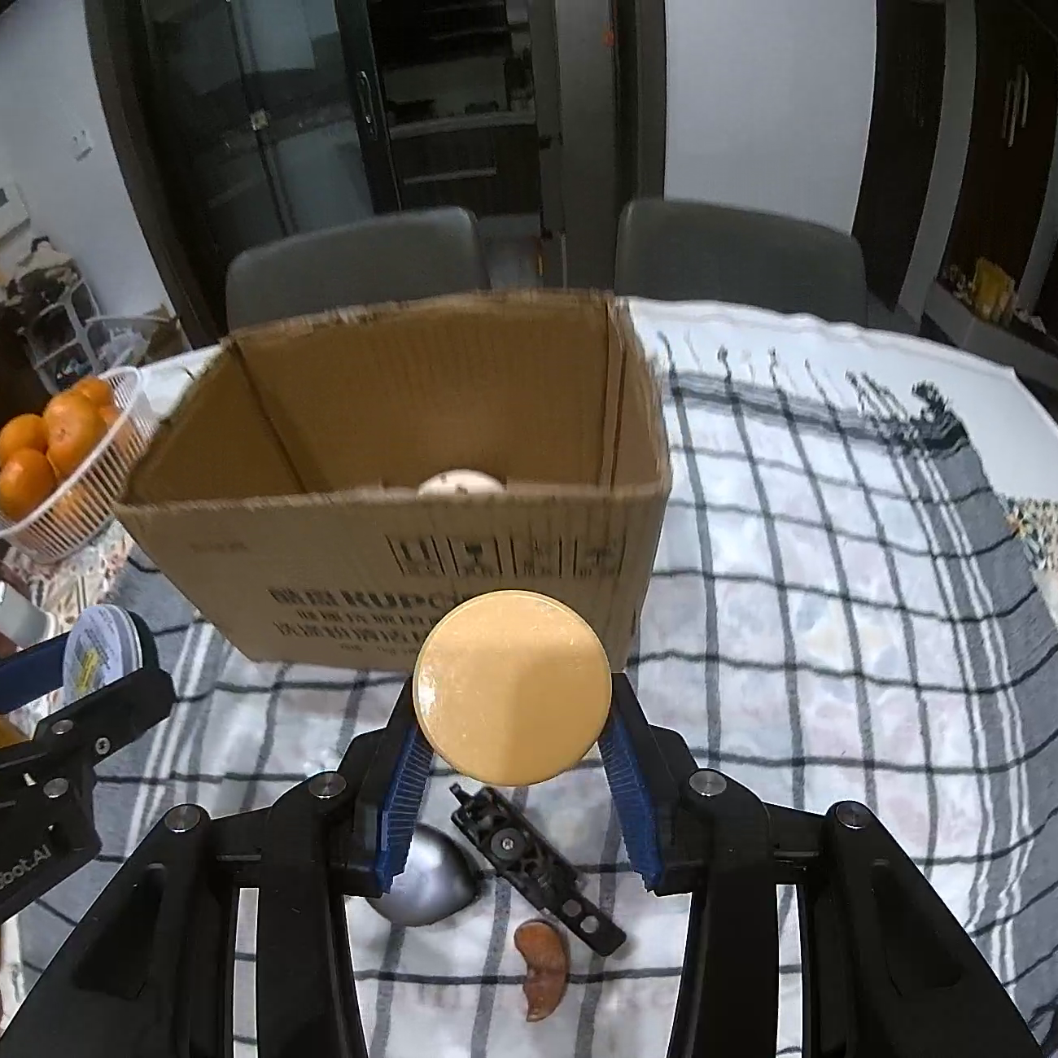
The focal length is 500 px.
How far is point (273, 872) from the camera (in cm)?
5.7
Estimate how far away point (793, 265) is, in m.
0.50
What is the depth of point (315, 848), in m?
0.06
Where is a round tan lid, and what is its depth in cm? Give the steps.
Pixel: (513, 674)
Endpoints: (413, 688), (610, 688)
Size in pixels = 610 − 413 = 197 px
Actual size ≈ 4.0 cm
Distance from the camera = focal length × actual size / size in pixels = 500 × 4.0 / 197 = 10.2 cm
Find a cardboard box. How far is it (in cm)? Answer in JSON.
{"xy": [427, 387], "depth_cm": 28.3}
